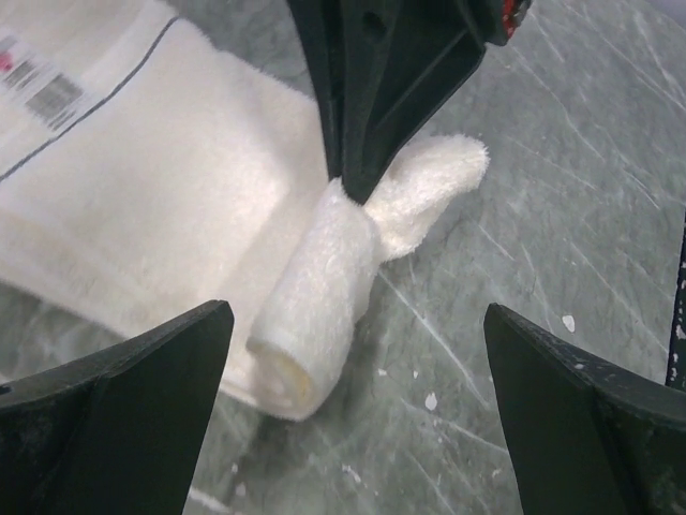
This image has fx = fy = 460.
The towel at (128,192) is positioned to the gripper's left.
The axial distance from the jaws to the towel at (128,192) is 7.5 cm.
